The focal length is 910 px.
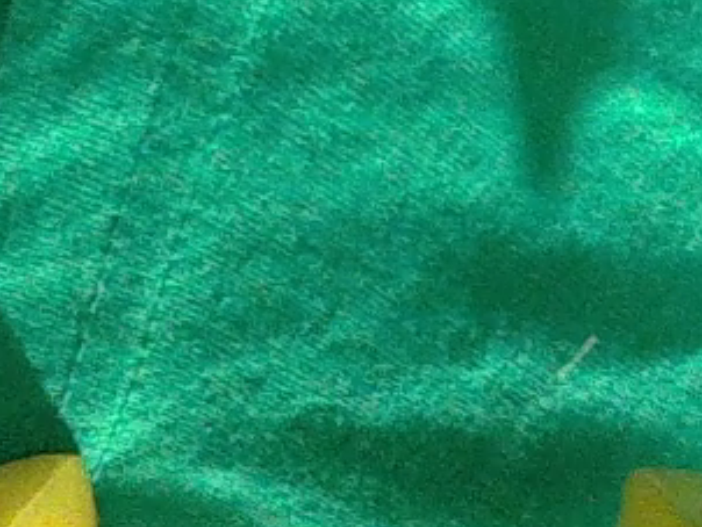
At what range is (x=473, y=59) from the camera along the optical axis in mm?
91

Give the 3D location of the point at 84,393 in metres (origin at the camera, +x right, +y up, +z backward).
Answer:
(-0.027, -0.013, -0.092)

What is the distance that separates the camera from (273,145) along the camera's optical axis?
0.297ft

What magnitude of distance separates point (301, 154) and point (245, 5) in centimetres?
1.6

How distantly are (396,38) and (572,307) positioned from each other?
0.117 feet

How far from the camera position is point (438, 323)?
99 mm

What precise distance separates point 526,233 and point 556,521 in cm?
3.4

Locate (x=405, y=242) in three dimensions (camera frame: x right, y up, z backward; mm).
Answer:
(6, 2, -96)

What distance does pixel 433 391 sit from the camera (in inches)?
3.95

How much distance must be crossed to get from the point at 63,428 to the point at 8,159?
0.028m

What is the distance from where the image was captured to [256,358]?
3.75 inches

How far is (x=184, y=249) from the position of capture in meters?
0.091

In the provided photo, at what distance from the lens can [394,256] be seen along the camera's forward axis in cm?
9.6

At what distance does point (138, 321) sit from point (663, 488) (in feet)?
0.172

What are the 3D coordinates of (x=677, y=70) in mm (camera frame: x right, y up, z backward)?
(35, 21, -95)

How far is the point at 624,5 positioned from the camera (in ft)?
0.302

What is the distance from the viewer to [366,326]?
9.7 cm

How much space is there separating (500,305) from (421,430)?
0.016m
